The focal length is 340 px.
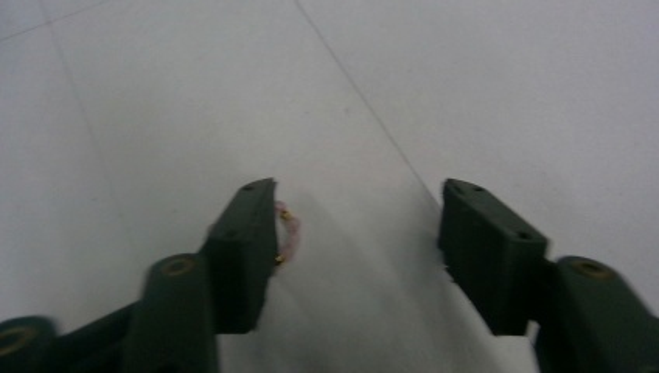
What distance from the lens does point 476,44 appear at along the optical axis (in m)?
0.130

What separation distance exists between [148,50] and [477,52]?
126 mm

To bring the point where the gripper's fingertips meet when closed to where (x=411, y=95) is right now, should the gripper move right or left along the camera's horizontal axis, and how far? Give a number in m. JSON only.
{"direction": "right", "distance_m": 0.021}

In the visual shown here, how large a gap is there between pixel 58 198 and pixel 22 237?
0.015 meters

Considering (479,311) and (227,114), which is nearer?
(479,311)

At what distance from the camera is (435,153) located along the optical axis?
11.5cm

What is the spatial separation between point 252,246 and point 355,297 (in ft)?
0.149

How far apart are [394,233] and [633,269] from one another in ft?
0.243

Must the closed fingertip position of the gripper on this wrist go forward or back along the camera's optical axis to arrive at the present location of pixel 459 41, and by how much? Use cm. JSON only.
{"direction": "forward", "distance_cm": 1.8}

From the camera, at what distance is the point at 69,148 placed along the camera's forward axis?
11.5cm

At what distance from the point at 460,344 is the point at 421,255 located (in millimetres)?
27

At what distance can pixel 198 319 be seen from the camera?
5.1cm

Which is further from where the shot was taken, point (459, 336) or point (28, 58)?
point (28, 58)

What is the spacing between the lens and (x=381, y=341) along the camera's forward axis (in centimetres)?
9.6

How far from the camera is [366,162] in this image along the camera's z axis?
0.374ft

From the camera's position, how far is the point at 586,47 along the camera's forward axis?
0.130 metres

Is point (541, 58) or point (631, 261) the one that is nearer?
point (631, 261)

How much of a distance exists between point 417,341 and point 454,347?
0.035 feet

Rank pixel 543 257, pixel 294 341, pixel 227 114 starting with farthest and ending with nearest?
pixel 227 114, pixel 294 341, pixel 543 257

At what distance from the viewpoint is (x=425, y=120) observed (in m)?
0.119

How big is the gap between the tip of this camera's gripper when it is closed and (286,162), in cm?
2.7

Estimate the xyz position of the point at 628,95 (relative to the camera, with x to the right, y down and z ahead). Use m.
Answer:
(0.110, -0.033, 0.123)

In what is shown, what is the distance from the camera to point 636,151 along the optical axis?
11.6cm

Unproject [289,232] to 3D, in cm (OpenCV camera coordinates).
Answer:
(-1.2, 1.5, 10.6)

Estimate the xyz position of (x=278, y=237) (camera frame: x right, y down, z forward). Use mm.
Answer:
(-16, 16, 105)

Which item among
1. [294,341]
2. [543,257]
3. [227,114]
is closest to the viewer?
[543,257]

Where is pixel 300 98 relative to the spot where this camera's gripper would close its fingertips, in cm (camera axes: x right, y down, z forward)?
(-1.9, -3.8, 0.9)
